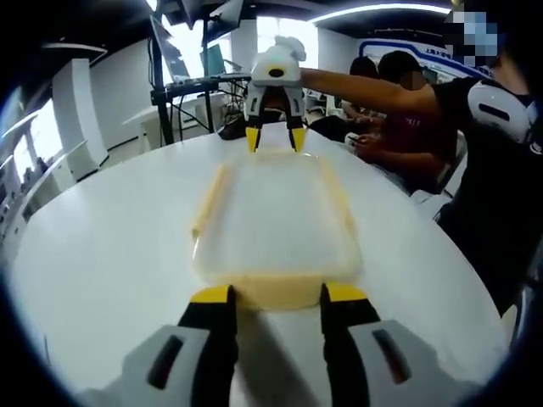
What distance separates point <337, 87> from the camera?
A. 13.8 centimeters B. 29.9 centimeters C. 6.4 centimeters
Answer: B. 29.9 centimeters
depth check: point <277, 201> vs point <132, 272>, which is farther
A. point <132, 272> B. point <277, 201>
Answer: B. point <277, 201>
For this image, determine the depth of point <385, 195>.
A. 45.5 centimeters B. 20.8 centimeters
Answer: B. 20.8 centimeters
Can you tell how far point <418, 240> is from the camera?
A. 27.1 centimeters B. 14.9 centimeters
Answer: B. 14.9 centimeters
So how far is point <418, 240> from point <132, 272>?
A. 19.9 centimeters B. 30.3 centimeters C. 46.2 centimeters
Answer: B. 30.3 centimeters
